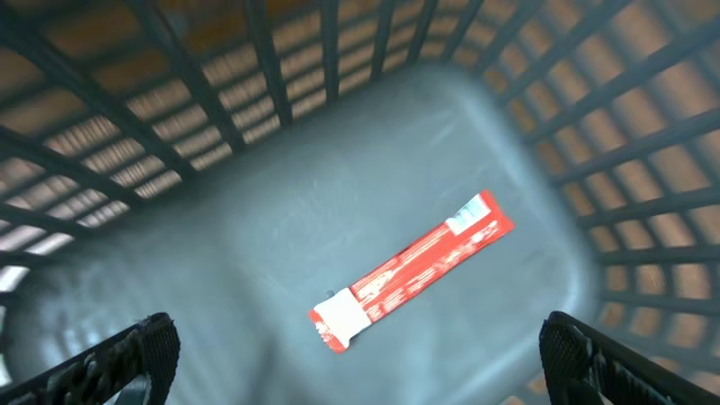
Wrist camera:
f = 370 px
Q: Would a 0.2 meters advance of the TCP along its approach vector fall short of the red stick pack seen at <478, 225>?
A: no
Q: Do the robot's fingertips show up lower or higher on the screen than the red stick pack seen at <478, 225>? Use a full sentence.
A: In the shot, the robot's fingertips appear lower than the red stick pack seen at <478, 225>.
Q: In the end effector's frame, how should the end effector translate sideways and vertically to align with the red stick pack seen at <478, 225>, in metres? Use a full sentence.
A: It's 0.086 meters right and 0.058 meters down in the gripper's frame.
